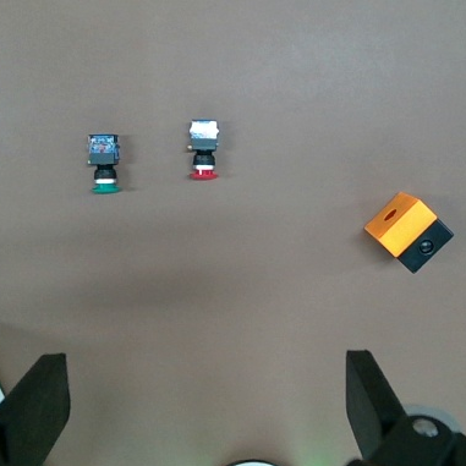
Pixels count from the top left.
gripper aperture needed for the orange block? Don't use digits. seventy-one millimetres
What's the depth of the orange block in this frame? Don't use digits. five hundred eighty-three millimetres
